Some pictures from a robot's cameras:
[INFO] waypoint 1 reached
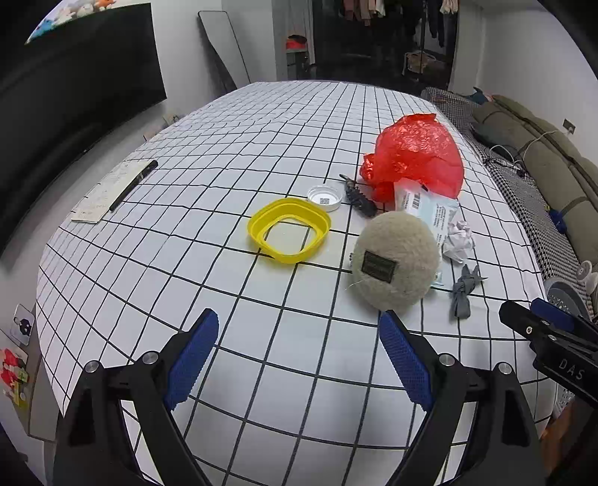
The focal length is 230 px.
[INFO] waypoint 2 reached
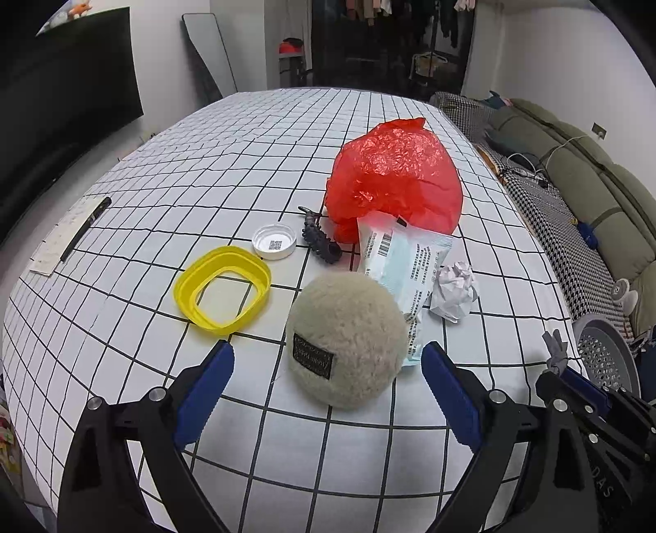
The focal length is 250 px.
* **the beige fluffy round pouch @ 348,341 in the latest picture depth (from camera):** 10.8 cm
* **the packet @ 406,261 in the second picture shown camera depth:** 15.9 cm
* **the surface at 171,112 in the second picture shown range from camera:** 129.0 cm
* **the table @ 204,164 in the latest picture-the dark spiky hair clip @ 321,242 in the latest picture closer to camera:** the dark spiky hair clip
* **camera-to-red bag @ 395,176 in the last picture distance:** 15.0 cm
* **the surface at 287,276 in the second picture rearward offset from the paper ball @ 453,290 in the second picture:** 3.2 cm
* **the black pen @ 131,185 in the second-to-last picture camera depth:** 31.8 cm
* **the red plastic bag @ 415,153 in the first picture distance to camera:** 17.9 cm
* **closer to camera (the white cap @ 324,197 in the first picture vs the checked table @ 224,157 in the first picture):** the white cap
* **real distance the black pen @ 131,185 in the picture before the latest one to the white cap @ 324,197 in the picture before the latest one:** 33.9 cm
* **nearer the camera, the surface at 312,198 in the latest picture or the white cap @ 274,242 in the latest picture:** the white cap @ 274,242 in the latest picture
